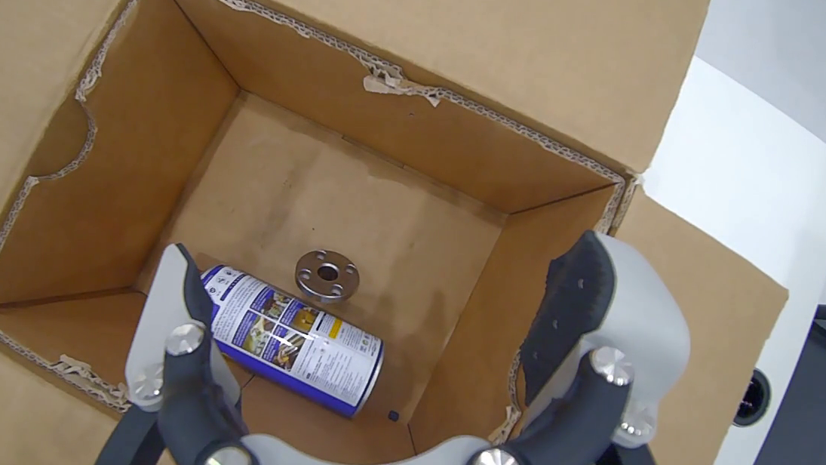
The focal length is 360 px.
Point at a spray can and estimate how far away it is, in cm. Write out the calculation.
Position in the image: (285, 340)
Edges: (266, 376), (302, 301)
Apparent size = √((302 − 266)² + (376 − 301)²) = 83 px
Physical size ≈ 6.1 cm
Distance = focal length × physical size ÷ apparent size = 360 × 6.1 ÷ 83 = 26.5 cm
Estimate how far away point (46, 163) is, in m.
0.20
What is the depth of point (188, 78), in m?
0.27
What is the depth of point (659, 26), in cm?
18.6
